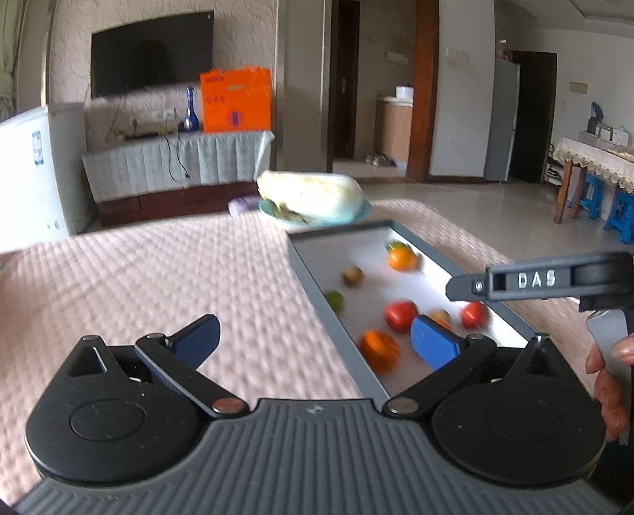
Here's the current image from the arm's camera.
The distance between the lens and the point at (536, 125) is 2.99 m.
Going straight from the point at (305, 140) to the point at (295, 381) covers 2.10 m.
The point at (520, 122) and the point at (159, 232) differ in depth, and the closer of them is the point at (159, 232).
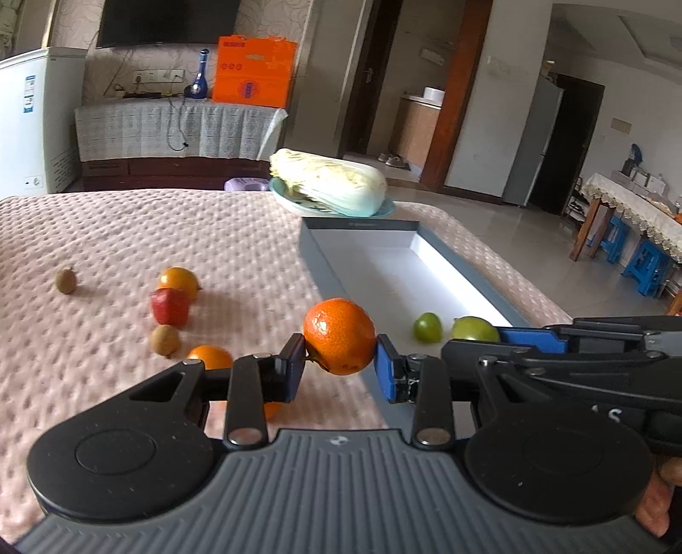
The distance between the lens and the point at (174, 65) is 1.50 m.
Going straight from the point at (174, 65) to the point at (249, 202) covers 1.80 m.
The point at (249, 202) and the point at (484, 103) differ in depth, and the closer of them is the point at (249, 202).
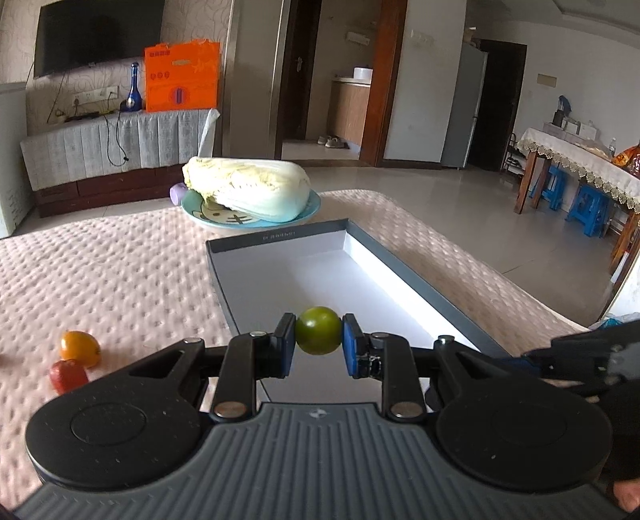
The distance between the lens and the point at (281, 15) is 1.56 m.
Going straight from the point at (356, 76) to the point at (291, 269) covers 3.21 m.
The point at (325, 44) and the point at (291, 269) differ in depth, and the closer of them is the point at (291, 269).
